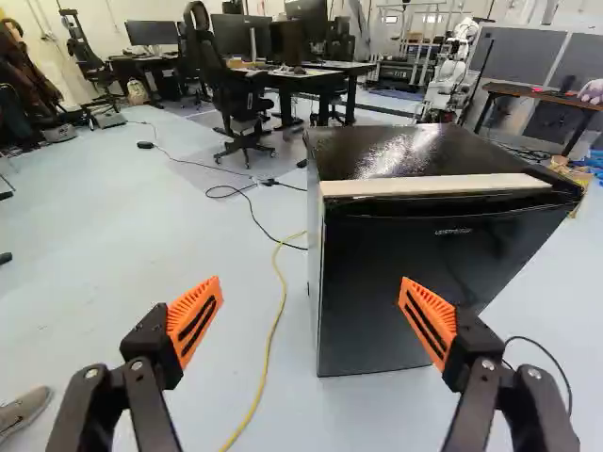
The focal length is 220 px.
Query: Give me the depth of the fridge door near x=382, y=268.
Options: 0.46 m | 0.70 m
Result: 0.46 m
Query: Is the pale strip near x=438, y=184 nearer to the point the photo was taken from than the spot at pixel x=237, y=69?
Options: Yes | No
Result: Yes
Query: Estimate how far from the lens the spot at pixel x=236, y=145 is.
Options: 7.43 m | 4.25 m | 12.99 m | 2.43 m
Result: 2.43 m
Query: Let me check the distance from the fridge door near x=382, y=268 to the spot at pixel x=562, y=242.
Options: 7.27 m | 3.66 m | 1.84 m
Result: 1.84 m
Query: Say how far the pale strip near x=438, y=184 is from the spot at pixel x=432, y=35.
Options: 12.98 m | 6.37 m
Result: 6.37 m
